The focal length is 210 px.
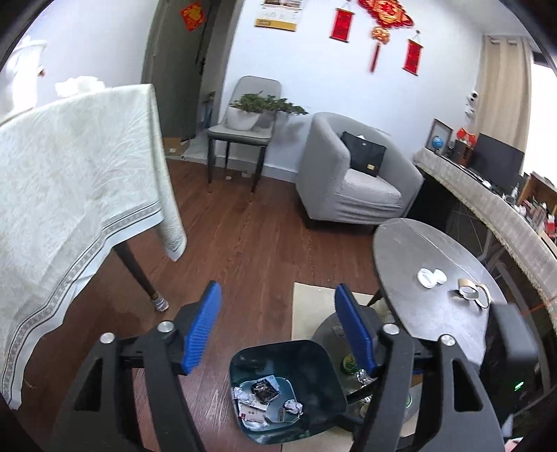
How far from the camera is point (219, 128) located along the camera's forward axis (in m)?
1.25

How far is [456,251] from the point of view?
1.425ft

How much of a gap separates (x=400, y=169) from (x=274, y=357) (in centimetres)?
132.0

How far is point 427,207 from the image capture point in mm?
1493

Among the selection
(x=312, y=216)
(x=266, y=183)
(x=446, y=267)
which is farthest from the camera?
(x=266, y=183)

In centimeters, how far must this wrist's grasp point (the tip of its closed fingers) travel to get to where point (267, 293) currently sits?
76.4

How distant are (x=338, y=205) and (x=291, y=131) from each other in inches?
32.14

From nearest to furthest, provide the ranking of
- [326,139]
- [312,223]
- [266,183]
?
1. [326,139]
2. [312,223]
3. [266,183]

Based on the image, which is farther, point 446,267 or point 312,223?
point 312,223

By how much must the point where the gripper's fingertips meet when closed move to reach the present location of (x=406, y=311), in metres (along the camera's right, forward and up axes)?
(0.186, 0.118, -0.081)

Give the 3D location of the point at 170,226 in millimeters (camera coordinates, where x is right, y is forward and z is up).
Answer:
(-254, 469, 8)

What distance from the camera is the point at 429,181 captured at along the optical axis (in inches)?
53.89

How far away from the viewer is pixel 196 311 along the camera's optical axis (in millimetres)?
92

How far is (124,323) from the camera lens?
0.58 metres

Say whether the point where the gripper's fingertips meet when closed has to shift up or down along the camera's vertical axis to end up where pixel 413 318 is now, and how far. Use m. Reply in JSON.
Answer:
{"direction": "down", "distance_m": 0.090}

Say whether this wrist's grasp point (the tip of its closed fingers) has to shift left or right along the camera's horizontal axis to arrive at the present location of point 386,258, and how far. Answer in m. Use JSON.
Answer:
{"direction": "right", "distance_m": 0.195}

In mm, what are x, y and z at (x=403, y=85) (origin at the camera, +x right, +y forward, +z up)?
(1026, 1193, 1171)

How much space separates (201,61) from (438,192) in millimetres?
2840

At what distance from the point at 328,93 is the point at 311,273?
1.32m

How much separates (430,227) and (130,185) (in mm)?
743

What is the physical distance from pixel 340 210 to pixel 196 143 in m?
1.91

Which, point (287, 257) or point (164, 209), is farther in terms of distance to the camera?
point (287, 257)

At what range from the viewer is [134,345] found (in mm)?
68

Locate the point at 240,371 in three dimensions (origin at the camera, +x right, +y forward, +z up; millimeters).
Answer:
(-102, 509, -405)

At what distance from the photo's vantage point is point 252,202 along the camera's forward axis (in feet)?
4.68

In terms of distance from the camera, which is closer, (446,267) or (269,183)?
(446,267)

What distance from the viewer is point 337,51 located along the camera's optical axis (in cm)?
113.7
